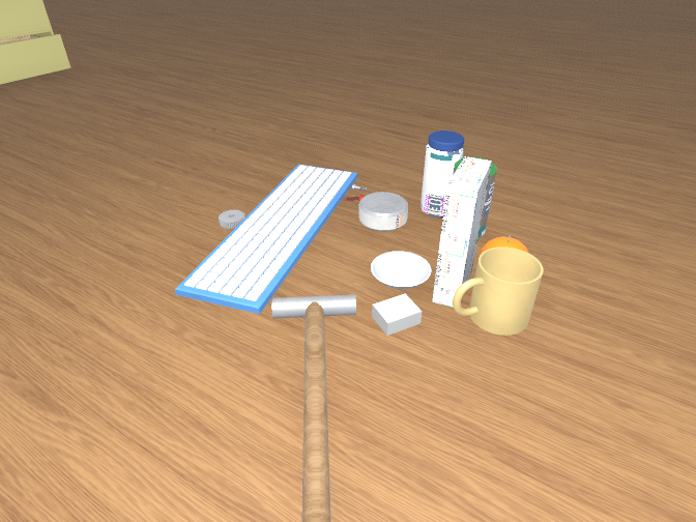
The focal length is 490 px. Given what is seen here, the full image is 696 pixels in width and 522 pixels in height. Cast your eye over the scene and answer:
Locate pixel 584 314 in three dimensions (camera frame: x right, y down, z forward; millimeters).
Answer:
(322, 72, 655)

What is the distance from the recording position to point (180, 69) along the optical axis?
1663mm

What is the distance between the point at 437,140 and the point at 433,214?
133mm

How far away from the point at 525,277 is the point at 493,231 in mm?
200

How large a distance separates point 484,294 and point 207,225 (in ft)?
1.60

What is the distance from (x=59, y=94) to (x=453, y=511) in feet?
5.07

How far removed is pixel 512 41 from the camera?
2.04 m

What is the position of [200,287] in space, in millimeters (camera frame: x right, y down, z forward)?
(-204, 36, 678)

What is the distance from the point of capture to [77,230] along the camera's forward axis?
2.729 ft

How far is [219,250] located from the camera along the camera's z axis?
753mm

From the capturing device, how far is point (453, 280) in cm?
64.1

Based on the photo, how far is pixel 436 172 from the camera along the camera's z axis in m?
0.81

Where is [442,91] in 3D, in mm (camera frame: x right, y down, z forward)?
(288, -514, 1470)

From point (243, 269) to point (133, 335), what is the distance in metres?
0.17

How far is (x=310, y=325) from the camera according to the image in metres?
0.60

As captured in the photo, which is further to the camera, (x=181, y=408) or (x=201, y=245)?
(x=201, y=245)

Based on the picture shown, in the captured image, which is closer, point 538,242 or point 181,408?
point 181,408

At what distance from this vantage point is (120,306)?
673 millimetres

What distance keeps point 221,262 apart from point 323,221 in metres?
0.20

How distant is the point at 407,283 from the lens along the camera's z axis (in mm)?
705
